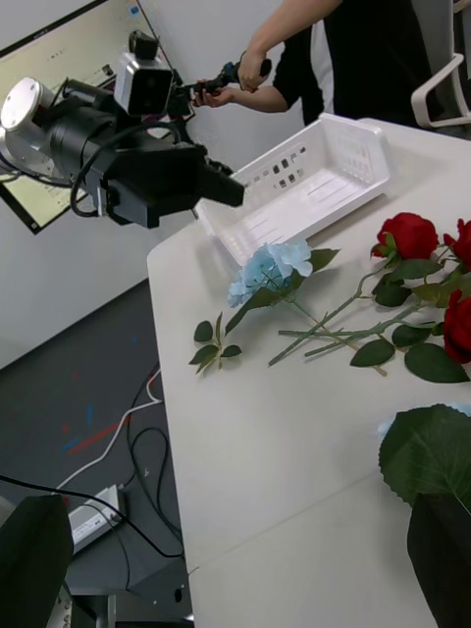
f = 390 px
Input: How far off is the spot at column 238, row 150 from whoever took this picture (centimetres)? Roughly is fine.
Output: Roughly 249 centimetres.
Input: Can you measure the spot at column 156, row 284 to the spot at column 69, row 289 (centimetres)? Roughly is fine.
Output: Estimated: 197 centimetres.
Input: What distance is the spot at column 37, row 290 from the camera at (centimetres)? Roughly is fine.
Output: The spot at column 37, row 290 sits about 264 centimetres away.
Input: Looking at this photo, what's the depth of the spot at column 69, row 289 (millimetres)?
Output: 2695 millimetres.
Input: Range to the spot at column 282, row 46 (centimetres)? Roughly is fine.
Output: The depth is 221 centimetres.
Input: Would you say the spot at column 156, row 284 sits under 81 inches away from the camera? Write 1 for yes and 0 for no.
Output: 1
